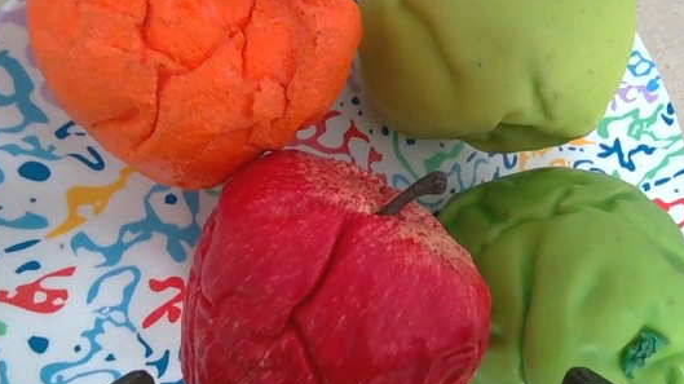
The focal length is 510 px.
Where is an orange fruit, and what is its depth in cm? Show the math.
Location: (189, 36)
Edge pixels: (32, 51), (354, 51)
Size in the image = 354 - 32 = 322 px
Physical size: about 5.5 cm
Distance = focal length * physical size / size in the image = 510 * 5.5 / 322 = 8.7 cm
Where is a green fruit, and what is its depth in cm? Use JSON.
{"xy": [590, 301], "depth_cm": 10.3}
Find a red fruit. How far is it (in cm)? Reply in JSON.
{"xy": [331, 314], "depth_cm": 8.0}
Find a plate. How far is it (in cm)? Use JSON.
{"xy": [21, 276], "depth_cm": 11.7}
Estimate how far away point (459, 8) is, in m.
0.10
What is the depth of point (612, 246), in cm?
10.5
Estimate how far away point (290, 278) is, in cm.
8.1
